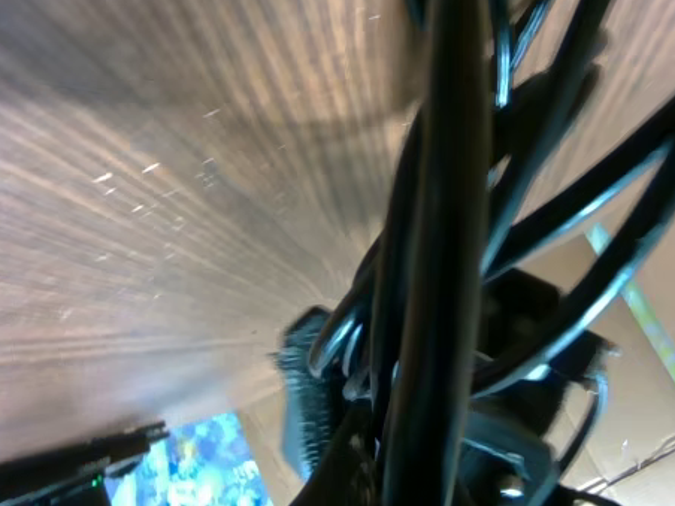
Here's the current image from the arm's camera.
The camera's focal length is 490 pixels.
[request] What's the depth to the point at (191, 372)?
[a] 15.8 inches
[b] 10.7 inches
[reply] [a] 15.8 inches
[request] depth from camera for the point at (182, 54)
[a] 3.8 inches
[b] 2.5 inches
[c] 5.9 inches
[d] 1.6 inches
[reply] [a] 3.8 inches
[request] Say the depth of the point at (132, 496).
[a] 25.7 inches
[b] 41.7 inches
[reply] [b] 41.7 inches
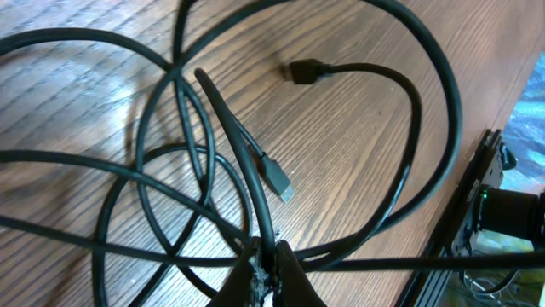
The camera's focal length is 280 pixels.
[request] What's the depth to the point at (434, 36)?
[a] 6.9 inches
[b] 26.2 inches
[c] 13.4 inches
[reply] [c] 13.4 inches
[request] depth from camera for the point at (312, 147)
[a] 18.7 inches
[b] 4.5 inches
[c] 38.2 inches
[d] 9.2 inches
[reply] [d] 9.2 inches
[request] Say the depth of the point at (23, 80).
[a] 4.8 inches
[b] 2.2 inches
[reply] [a] 4.8 inches
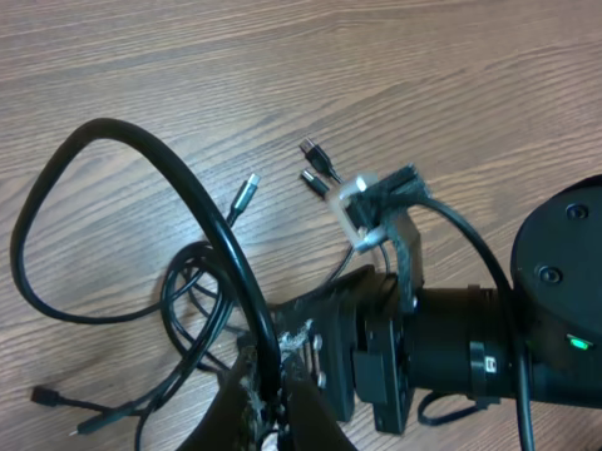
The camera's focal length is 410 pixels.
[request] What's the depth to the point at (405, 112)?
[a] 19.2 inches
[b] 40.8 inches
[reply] [a] 19.2 inches
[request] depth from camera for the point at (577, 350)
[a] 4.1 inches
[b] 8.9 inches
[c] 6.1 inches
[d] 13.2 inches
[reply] [c] 6.1 inches
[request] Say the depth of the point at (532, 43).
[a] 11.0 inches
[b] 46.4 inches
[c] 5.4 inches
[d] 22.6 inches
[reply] [d] 22.6 inches
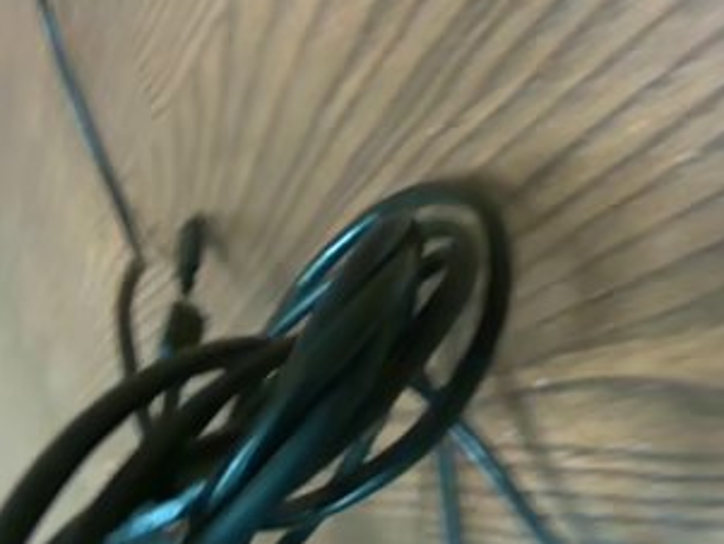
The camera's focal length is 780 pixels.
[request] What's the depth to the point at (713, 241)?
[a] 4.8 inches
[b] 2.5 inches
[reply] [a] 4.8 inches
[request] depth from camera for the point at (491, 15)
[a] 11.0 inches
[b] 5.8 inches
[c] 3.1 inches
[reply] [b] 5.8 inches
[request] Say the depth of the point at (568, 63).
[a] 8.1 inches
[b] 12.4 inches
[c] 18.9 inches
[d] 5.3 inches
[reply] [d] 5.3 inches
